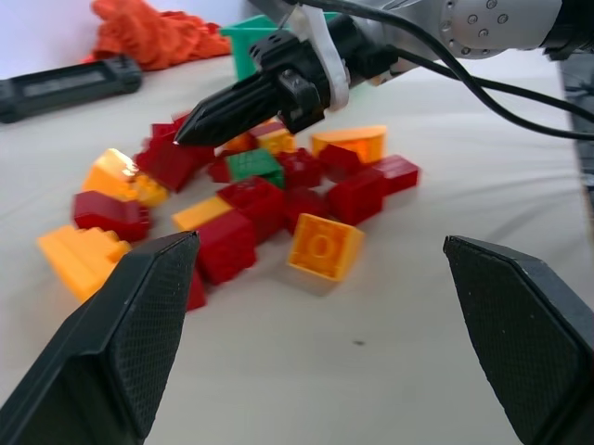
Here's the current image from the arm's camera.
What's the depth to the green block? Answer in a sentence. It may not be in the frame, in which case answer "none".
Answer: It's 0.263 metres away.
